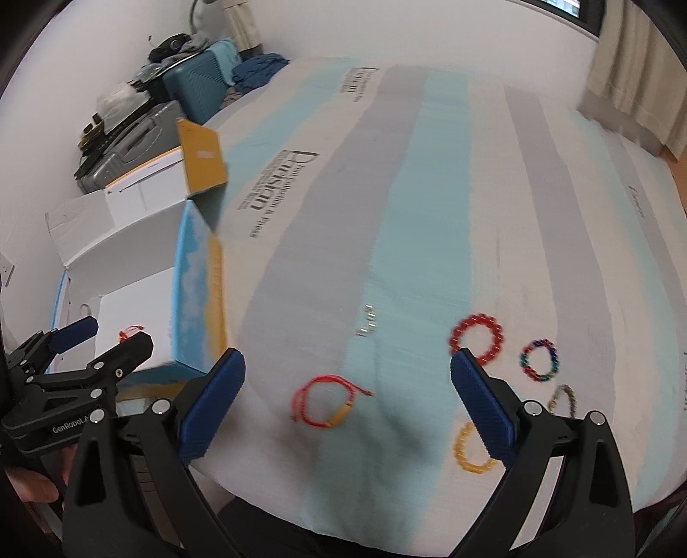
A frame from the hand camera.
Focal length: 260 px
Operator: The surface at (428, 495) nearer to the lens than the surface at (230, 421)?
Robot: Yes
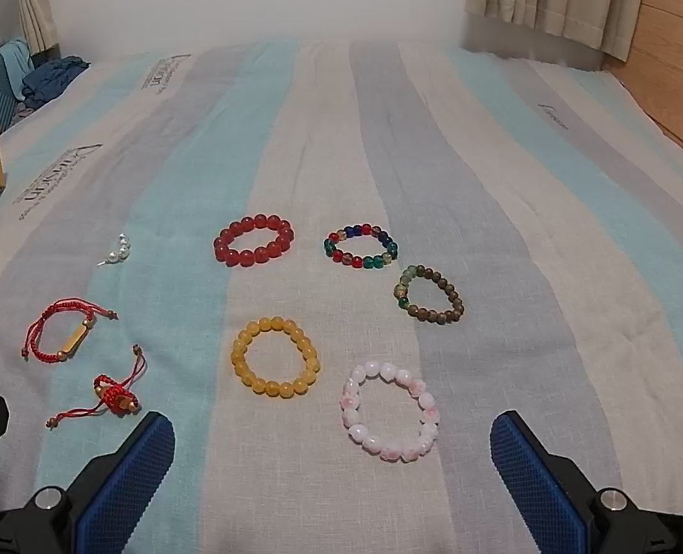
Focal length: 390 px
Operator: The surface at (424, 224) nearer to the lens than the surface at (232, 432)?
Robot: No
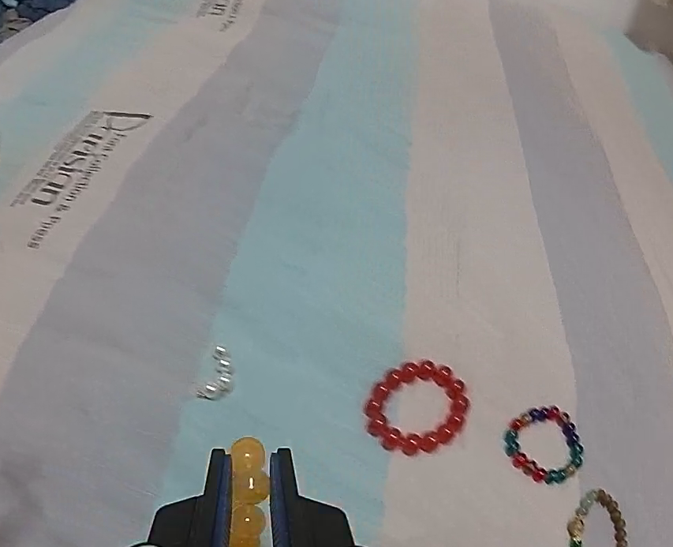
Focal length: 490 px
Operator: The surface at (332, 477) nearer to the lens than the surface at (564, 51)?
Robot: Yes
